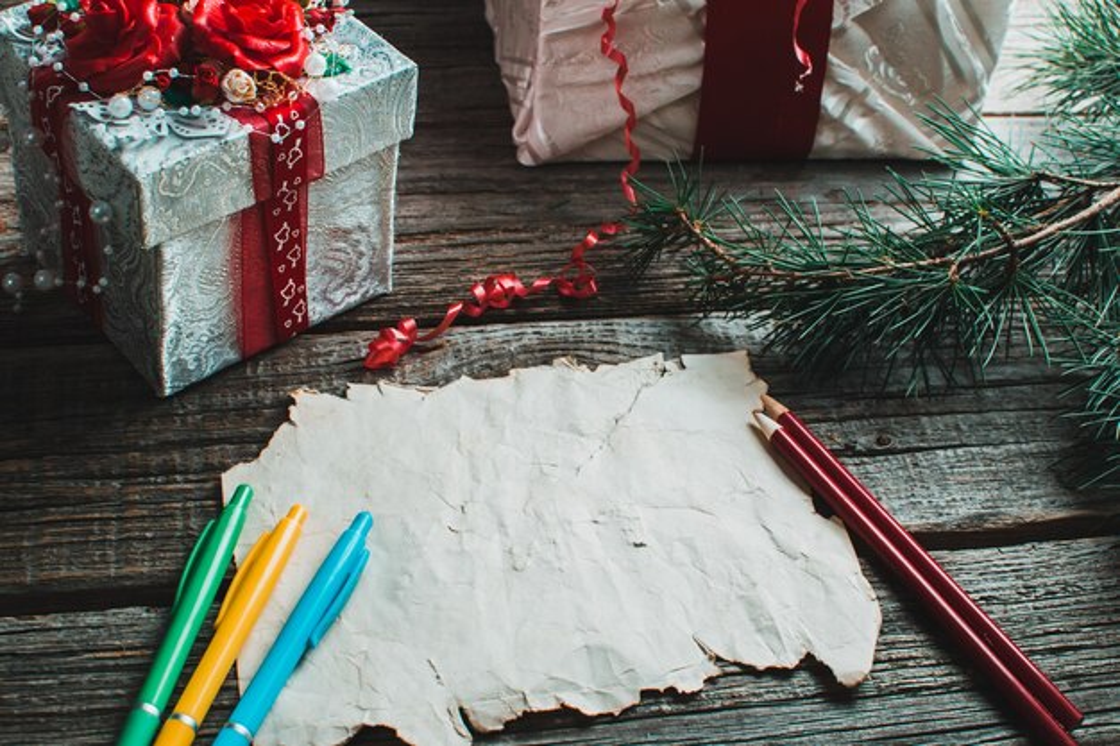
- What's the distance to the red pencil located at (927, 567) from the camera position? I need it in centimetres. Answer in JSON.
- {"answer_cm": 71.1}
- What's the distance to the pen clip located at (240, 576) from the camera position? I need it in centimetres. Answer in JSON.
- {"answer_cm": 69.2}
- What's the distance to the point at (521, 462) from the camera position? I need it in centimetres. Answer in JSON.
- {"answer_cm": 74.5}
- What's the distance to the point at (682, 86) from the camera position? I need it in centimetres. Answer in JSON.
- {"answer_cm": 88.4}
